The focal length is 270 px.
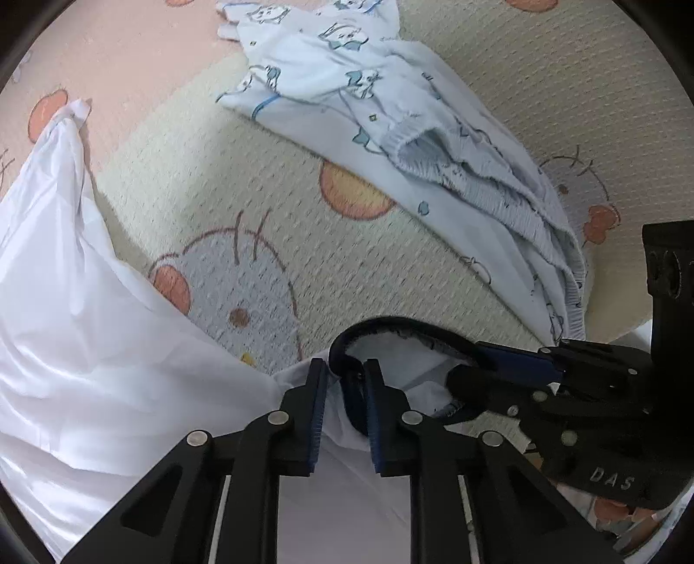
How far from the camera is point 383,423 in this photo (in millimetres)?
74

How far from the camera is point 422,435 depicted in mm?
65

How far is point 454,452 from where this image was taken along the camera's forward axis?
0.059 meters

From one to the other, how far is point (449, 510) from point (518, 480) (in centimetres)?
2.9

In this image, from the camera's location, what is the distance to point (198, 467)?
51 mm

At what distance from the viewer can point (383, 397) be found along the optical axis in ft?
0.284

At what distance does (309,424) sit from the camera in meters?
0.074

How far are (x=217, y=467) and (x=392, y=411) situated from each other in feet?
0.187

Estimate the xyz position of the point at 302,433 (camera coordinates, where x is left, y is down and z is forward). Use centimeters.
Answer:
(1.2, 4.0, 7.0)

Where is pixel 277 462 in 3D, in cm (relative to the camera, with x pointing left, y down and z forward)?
(1.7, 4.4, 6.0)

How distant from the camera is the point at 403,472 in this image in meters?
0.061

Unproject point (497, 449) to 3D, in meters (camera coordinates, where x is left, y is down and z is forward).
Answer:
(-0.042, 0.042, 0.056)

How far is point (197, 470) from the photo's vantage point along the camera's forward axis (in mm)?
50

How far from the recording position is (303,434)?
7.0 centimetres
